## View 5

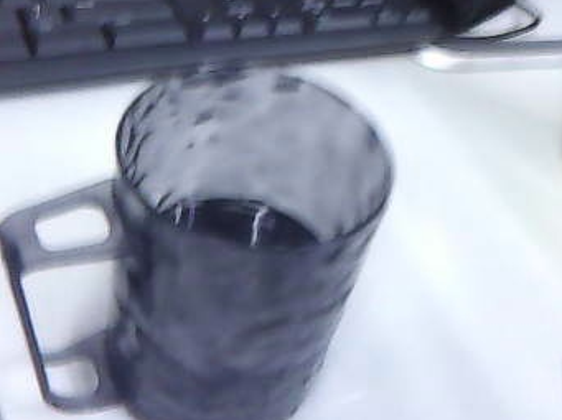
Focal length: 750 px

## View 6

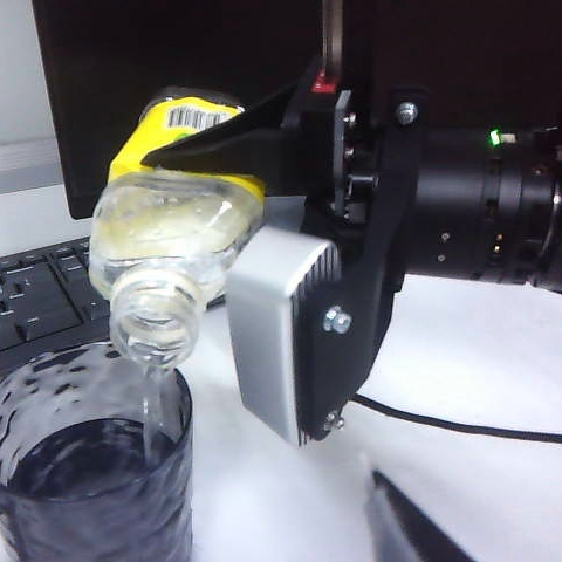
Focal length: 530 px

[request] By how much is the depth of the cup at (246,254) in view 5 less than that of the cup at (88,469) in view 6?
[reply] 5.9 cm
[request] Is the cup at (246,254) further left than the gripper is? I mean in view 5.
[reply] Yes
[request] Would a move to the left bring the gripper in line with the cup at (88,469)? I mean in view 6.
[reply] Yes
